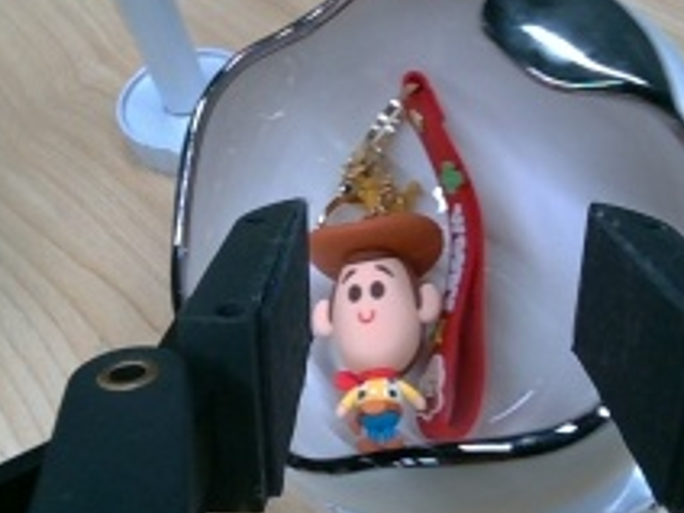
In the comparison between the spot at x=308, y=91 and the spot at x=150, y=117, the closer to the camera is the spot at x=308, y=91.
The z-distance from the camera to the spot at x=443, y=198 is 20.1 centimetres.
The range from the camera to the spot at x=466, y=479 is 12.3 centimetres.
